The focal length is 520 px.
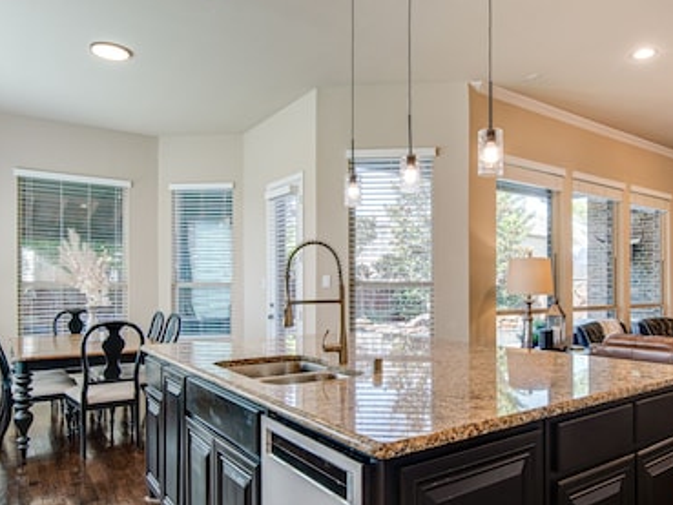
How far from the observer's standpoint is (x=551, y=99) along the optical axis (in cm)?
499

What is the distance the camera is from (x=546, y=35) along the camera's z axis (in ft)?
12.2

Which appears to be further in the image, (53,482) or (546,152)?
(546,152)

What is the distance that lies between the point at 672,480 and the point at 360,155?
3610 mm

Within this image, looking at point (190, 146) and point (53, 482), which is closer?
point (53, 482)

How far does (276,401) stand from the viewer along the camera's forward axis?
1.58 meters

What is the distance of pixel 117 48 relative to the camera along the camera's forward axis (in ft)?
14.1

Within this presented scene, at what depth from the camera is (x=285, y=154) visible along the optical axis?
5.58 metres

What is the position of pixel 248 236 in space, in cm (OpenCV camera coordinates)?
(-99, -18, 639)

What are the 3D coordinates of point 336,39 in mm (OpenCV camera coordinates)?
(28, -1548, 3965)

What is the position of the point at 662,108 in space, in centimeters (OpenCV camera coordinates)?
(337, -149, 509)

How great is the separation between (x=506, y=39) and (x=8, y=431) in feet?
16.9

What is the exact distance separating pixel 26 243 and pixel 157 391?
166 inches

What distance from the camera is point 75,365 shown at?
412cm

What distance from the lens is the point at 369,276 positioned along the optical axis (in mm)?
4757

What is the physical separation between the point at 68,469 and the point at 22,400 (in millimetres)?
587

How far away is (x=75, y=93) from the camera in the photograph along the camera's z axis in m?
5.41

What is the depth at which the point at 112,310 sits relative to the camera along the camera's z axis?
21.5 feet

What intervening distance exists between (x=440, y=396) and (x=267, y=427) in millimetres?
558

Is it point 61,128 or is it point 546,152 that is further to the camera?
point 61,128

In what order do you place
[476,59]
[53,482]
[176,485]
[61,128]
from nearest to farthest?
[176,485]
[53,482]
[476,59]
[61,128]

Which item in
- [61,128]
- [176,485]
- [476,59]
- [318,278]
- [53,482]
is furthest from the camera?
[61,128]

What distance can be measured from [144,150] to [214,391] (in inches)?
209
